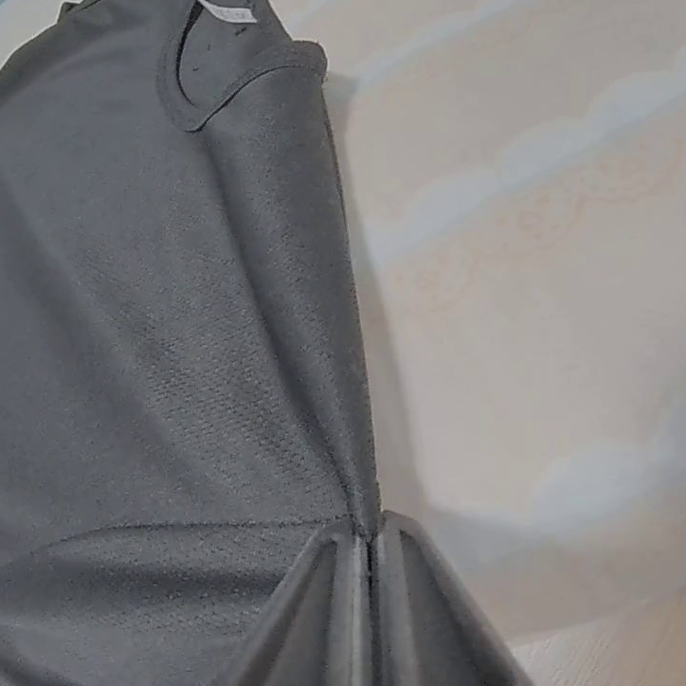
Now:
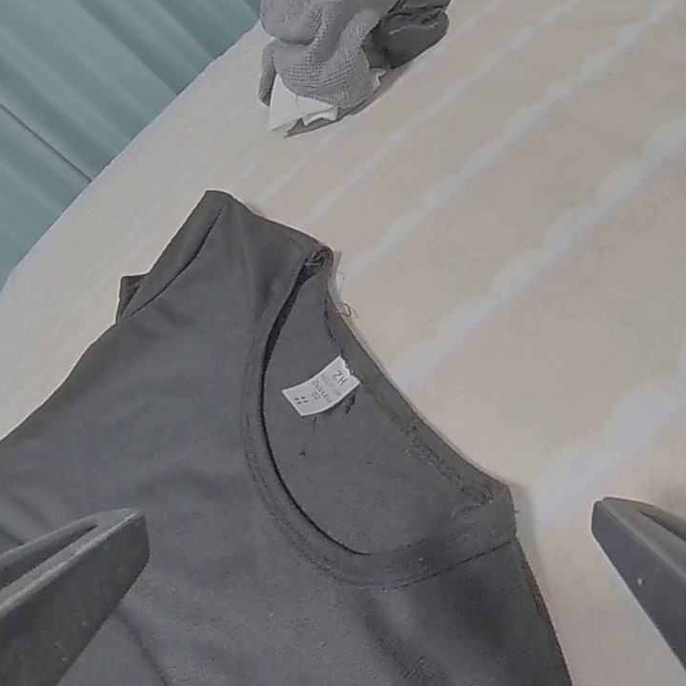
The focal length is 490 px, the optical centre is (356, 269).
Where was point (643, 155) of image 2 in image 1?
out of view
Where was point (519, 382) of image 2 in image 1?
[371, 7]
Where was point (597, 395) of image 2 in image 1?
[423, 7]
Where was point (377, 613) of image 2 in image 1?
[224, 136]
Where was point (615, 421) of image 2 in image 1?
[430, 18]
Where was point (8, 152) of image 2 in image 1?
out of view
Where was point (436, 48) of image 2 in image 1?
out of view
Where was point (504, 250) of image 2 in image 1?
out of view
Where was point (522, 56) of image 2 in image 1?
out of view
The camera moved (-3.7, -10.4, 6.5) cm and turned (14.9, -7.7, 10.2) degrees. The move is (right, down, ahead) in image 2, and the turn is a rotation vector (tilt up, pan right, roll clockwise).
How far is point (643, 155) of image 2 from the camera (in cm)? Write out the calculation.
Same point in image 1: out of view, so can't triangulate
Depth: about 18.7 cm
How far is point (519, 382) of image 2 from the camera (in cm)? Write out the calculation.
Same point in image 1: (371, 7)
Lens distortion: too large to triangulate
Depth: about 16.5 cm
